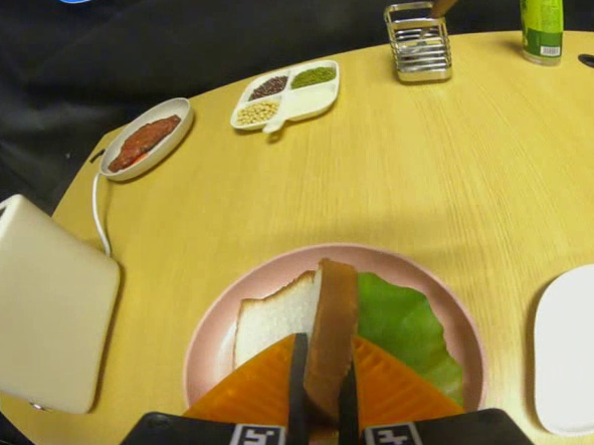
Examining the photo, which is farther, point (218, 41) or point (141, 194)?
point (218, 41)

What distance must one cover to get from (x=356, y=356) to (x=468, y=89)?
0.370 meters

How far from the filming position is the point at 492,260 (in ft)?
0.694

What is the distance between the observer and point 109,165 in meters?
0.509

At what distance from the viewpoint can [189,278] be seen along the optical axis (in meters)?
0.309

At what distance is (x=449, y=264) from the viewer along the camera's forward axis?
0.738 feet

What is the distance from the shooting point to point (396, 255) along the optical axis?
0.699 ft

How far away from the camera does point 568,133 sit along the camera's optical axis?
23.7 cm

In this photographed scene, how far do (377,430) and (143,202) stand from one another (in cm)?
43.3

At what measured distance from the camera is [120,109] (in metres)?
0.686

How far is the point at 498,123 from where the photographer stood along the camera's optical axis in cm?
28.3

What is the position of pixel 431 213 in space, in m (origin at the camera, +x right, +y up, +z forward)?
(0.111, 0.008, 0.257)

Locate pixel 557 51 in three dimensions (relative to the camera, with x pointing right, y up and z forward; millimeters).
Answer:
(338, 258, 272)

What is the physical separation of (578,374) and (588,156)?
0.742 feet

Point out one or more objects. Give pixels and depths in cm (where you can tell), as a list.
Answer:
- wooden table [478,167]: 26.3 cm
- cream toaster [31,305]
- green-labelled bottle [540,8]: 22.9 cm
- leafy greens [406,325]
- pink plate [468,338]: 16.9 cm

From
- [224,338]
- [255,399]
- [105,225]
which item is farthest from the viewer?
[105,225]

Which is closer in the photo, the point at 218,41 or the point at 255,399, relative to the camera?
the point at 255,399

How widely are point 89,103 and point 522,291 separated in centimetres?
92.5
